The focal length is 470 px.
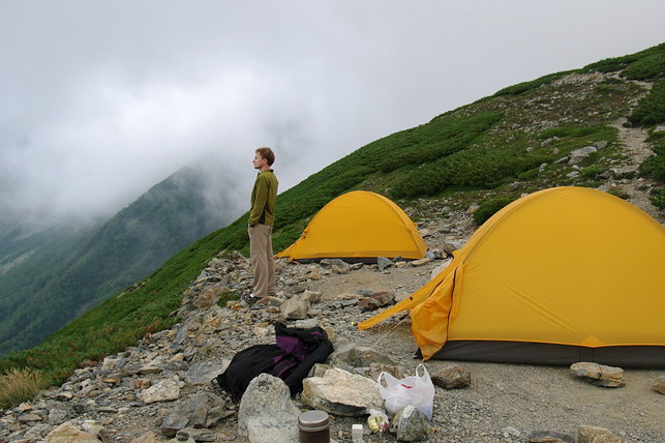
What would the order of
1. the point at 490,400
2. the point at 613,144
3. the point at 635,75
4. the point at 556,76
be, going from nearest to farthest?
the point at 490,400
the point at 613,144
the point at 635,75
the point at 556,76

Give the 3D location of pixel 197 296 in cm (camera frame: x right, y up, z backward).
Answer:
(-338, -189, -1194)

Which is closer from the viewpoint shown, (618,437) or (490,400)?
(618,437)

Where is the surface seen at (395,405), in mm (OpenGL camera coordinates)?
(659, -1918, -4807)

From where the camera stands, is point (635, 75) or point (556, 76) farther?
point (556, 76)

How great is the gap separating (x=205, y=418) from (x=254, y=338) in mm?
2745

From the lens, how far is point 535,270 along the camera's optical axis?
6639mm

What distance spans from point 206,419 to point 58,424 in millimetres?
1910

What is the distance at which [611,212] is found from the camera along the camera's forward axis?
682 cm

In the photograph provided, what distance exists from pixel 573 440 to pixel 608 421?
69 centimetres

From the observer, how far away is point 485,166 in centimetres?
2126

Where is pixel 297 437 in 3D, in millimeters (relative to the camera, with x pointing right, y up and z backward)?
(-330, -2039, -4390)

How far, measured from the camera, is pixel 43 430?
5479mm

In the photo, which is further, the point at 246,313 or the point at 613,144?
the point at 613,144

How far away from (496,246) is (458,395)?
2424 mm

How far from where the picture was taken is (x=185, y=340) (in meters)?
8.93

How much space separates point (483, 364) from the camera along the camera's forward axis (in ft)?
21.1

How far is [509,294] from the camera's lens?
6598 millimetres

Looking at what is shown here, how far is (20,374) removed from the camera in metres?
7.75

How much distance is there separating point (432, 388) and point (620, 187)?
44.9ft

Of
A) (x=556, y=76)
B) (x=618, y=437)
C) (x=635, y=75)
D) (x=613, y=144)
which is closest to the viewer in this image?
(x=618, y=437)

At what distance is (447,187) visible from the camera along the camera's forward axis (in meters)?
21.6

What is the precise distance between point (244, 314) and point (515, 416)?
19.2 ft
